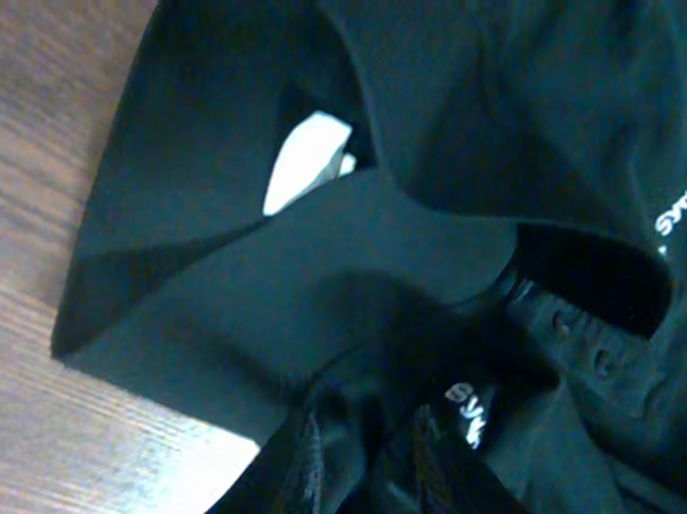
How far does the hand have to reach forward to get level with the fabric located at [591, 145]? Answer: 12.0 centimetres.
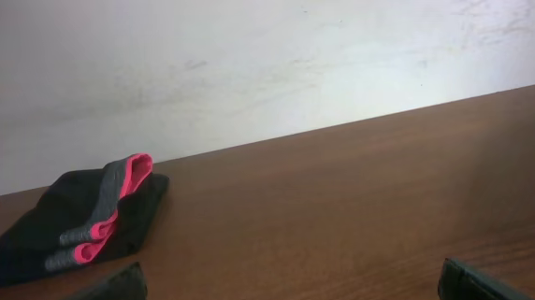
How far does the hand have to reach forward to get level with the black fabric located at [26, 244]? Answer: 20.8 centimetres.
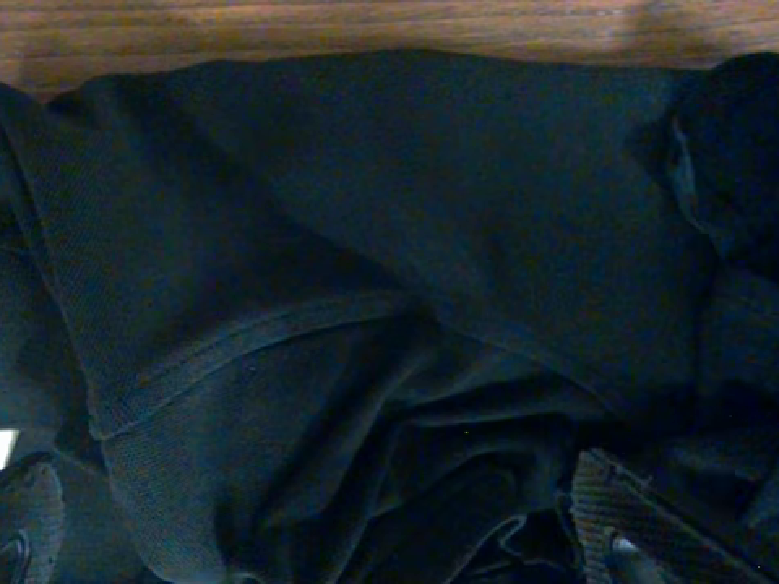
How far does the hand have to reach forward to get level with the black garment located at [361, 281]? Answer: 5.9 centimetres.
